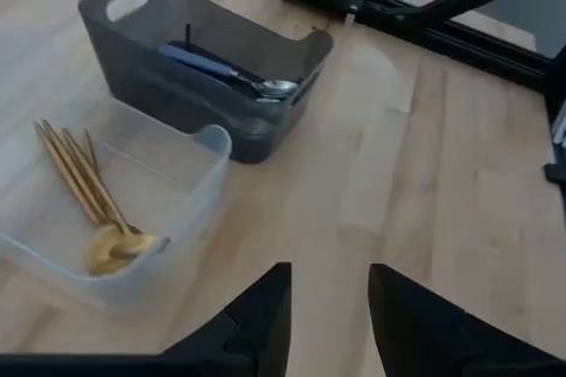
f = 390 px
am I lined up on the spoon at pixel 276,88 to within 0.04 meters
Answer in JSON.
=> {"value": false}
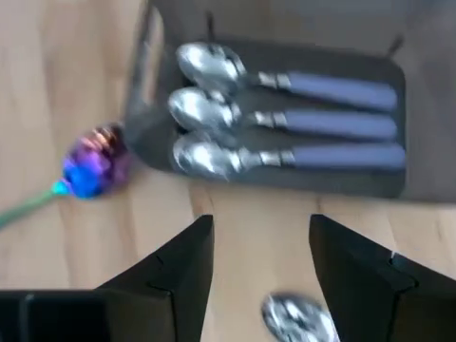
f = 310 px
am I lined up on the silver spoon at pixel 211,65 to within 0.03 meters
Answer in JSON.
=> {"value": false}
